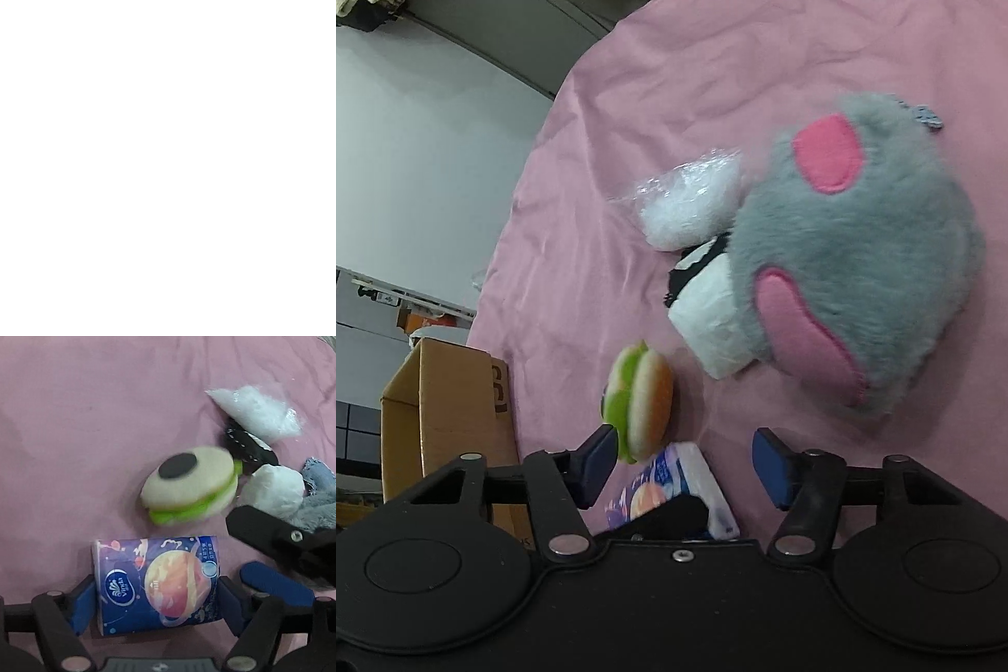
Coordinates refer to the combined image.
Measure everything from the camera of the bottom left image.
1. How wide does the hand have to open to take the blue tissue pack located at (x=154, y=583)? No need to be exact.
6 cm
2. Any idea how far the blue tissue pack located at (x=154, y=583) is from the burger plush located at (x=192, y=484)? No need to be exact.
6 cm
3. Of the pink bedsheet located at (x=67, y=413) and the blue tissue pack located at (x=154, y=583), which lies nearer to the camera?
the blue tissue pack
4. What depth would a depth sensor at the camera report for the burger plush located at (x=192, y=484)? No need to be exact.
15 cm
